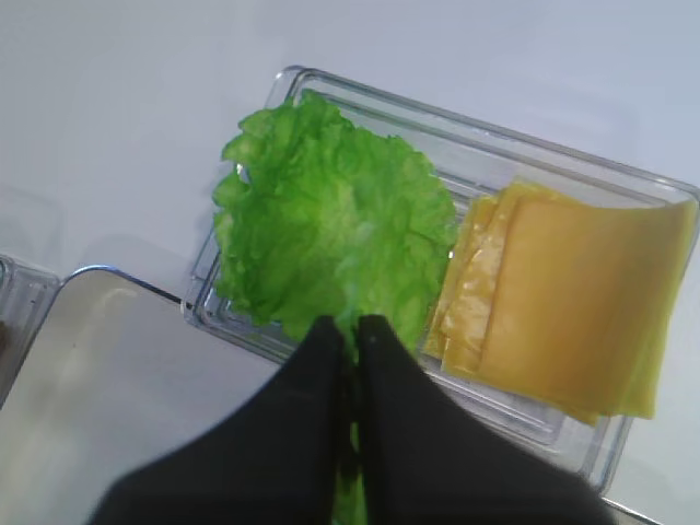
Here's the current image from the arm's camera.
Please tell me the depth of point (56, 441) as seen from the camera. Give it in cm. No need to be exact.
The camera is 32 centimetres from point (56, 441).
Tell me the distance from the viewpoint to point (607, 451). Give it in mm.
Depth: 273 millimetres.
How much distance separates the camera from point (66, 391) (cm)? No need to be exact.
It's roughly 33 centimetres from the lens.
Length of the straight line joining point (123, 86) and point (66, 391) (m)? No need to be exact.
That's roughly 0.20 metres.
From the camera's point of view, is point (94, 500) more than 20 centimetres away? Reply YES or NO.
YES.
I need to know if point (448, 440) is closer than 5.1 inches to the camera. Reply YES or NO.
YES.
